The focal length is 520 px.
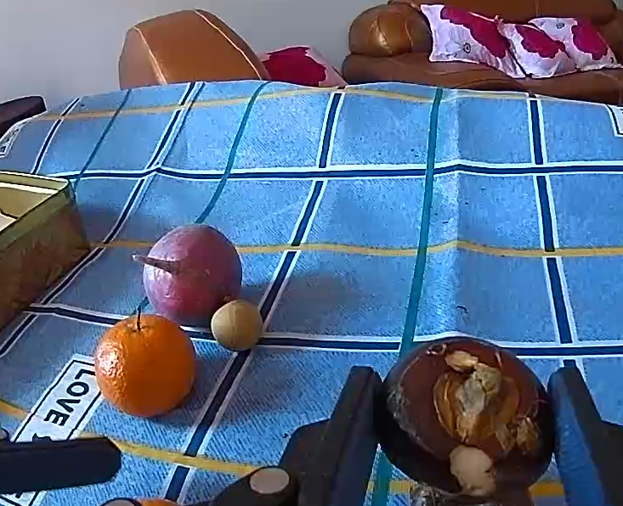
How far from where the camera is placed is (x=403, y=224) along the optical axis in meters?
0.322

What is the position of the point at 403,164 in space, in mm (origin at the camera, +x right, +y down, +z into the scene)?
(63, -62, 356)

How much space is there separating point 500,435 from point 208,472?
0.132m

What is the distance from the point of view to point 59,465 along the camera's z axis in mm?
151

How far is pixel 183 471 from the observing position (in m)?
0.191

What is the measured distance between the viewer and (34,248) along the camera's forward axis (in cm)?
31.1

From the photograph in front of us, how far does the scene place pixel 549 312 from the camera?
239mm

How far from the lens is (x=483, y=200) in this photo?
12.67 inches

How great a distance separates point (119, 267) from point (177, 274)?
10.9 cm

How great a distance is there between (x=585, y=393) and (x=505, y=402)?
0.056 ft

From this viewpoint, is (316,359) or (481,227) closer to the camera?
(316,359)

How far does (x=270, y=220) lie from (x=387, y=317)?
127mm

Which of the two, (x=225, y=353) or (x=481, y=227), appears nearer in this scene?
(x=225, y=353)

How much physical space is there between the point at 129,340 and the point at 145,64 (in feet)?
4.475

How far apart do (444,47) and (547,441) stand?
7.875ft

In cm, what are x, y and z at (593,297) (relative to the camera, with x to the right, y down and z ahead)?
(14.3, 2.4, 23.9)

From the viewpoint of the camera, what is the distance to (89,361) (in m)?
0.256

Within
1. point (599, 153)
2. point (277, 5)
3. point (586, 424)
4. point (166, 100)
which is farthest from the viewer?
point (277, 5)

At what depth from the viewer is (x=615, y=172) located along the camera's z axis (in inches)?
12.02

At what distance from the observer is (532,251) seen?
11.00 inches

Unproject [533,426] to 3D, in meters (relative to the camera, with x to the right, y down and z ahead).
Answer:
(0.045, 0.037, 0.097)

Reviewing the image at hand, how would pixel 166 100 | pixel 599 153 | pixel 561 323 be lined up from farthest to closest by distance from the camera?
1. pixel 166 100
2. pixel 599 153
3. pixel 561 323

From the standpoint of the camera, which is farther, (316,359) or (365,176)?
(365,176)
